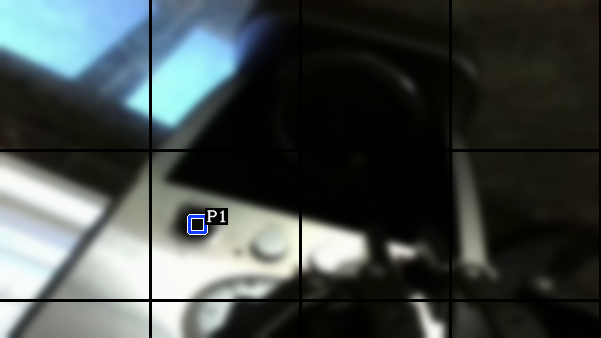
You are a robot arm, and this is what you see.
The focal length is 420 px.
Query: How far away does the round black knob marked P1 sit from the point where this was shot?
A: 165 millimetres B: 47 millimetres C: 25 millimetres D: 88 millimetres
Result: A: 165 millimetres
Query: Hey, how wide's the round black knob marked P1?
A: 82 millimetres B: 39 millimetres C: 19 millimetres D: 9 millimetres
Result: C: 19 millimetres
